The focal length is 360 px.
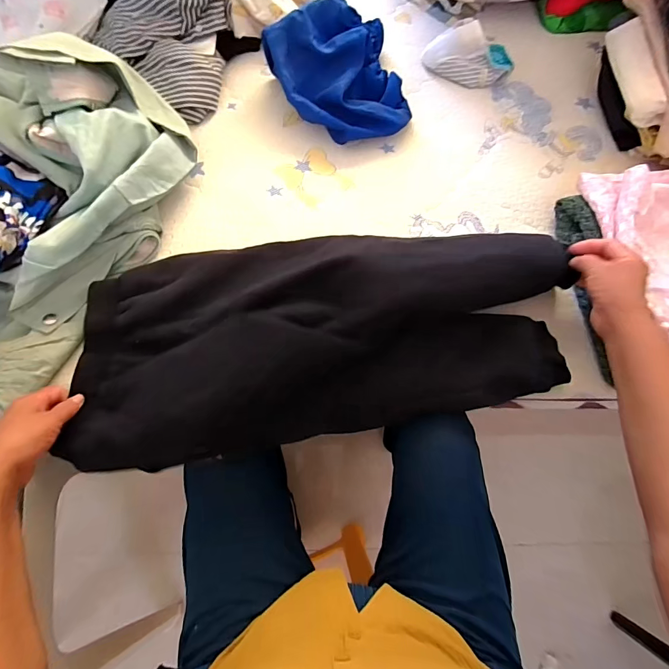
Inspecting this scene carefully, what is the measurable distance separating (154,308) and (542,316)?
0.545m

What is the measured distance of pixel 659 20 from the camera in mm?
589

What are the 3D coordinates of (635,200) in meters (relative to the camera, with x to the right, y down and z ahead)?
(0.396, -0.180, 0.485)

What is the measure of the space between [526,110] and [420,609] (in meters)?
0.802

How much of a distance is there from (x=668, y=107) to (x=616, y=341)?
0.433 metres

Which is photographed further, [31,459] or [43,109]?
[43,109]

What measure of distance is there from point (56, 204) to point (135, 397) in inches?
11.77

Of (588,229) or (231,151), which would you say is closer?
(588,229)

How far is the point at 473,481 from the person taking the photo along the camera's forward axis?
485mm

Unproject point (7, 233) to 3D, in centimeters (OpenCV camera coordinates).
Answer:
(-41.0, -12.8, 42.7)

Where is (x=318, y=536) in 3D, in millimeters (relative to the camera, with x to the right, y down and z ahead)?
(-43, 499, 933)

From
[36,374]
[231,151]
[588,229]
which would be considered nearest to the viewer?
[36,374]

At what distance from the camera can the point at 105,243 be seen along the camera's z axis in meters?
0.482

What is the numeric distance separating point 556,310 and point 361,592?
0.457m

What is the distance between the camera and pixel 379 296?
46.1 cm

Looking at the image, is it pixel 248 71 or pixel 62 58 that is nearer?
pixel 62 58

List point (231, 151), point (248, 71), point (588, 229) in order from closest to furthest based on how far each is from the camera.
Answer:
1. point (588, 229)
2. point (231, 151)
3. point (248, 71)

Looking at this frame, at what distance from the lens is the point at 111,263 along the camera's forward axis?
19.29 inches

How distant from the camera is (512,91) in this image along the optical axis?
2.207 ft

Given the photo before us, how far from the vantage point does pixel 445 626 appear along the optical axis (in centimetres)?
41.7

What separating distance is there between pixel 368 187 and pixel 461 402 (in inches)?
14.18

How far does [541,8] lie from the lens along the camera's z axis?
0.729 m

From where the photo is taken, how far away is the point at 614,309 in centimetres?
41.9
